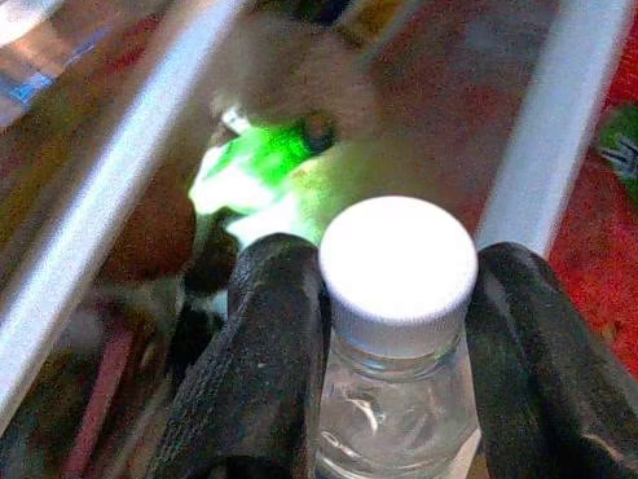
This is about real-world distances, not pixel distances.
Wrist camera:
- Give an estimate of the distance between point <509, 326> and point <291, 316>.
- About 31 millimeters, straight-line.
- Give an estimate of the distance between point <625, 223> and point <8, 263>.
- About 332 millimeters, straight-line.
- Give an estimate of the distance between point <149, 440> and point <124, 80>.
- About 354 millimeters, straight-line.
